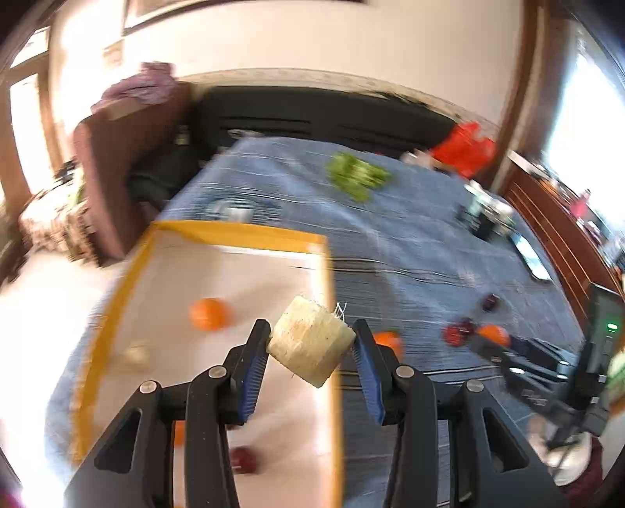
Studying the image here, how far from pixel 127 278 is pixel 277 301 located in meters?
0.181

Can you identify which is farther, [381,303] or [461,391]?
[381,303]

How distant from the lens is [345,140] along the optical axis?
4.328 ft

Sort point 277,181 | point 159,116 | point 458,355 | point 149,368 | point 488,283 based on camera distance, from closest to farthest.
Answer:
point 149,368 < point 458,355 < point 488,283 < point 277,181 < point 159,116

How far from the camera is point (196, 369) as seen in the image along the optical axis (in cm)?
19.5

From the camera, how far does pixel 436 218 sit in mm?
430

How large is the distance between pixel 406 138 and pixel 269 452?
5.249ft

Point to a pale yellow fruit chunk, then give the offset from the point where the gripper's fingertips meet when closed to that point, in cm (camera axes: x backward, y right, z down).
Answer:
(310, 345), offset (3.3, 0.0, 0.0)

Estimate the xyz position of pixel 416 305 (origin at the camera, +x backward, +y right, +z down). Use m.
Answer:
(-0.282, 0.135, 0.054)

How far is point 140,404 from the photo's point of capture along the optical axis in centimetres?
5.6

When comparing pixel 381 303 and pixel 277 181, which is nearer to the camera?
pixel 381 303

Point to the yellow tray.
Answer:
[234,231]

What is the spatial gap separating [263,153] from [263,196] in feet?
0.628

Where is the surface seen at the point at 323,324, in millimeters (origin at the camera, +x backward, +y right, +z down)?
(-101, 5, 26)

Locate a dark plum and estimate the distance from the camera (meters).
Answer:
(242, 460), 0.132 meters

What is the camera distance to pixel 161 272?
0.850 feet

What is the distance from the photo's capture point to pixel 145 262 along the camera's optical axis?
0.820ft

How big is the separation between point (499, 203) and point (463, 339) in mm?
359

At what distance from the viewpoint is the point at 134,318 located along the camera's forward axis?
8.26 inches

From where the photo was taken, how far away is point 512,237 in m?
0.429
